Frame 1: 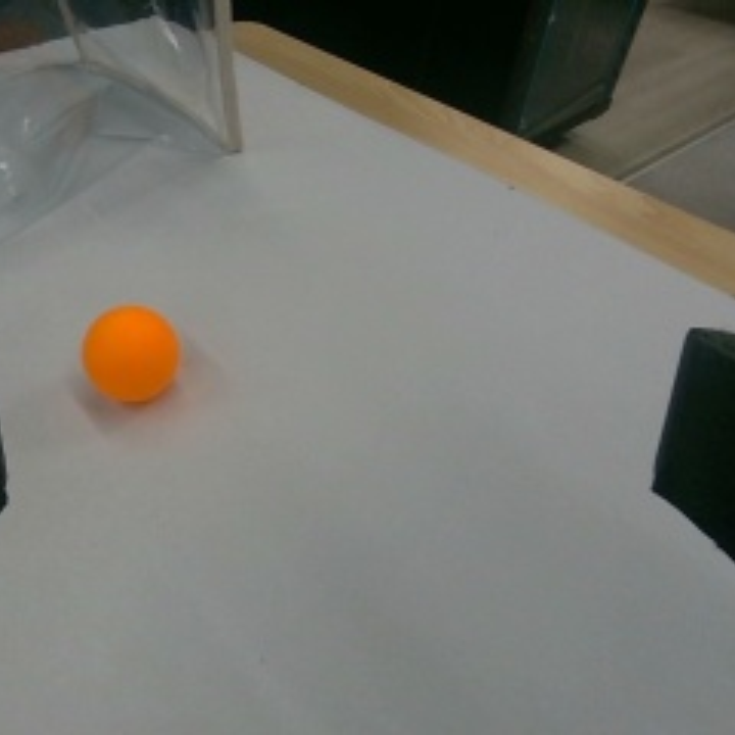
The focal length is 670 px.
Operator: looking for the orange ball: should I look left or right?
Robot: Left.
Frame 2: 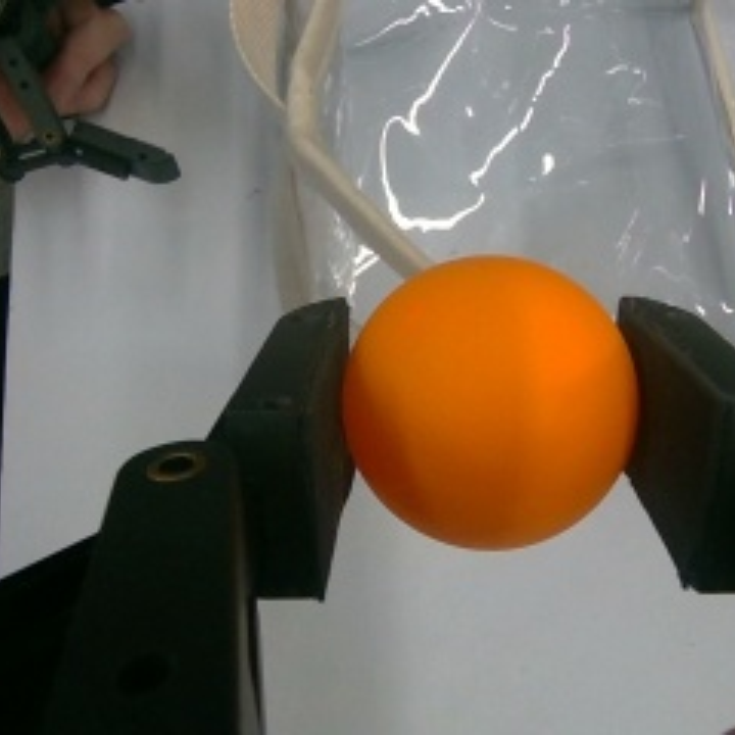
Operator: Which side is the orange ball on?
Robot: Right.
